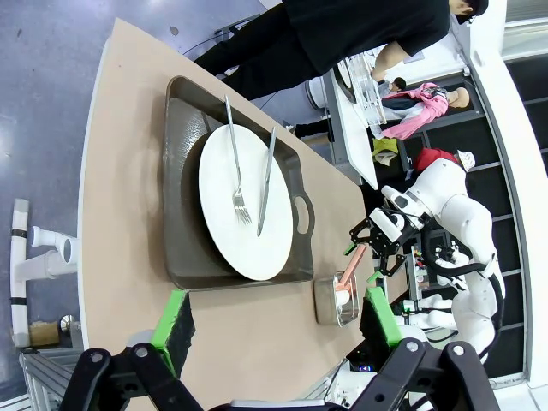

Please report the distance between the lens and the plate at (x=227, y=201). About 45.7 cm.
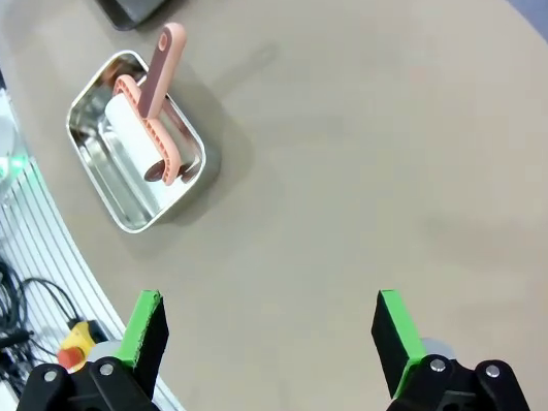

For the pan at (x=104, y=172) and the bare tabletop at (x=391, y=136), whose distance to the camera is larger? The pan.
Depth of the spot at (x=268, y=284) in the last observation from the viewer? About 38.1 cm.
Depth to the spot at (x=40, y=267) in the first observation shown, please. About 55.1 cm.
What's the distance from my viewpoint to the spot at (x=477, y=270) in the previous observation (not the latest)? About 59.2 cm.
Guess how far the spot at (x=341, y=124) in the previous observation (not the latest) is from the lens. About 135.7 cm.
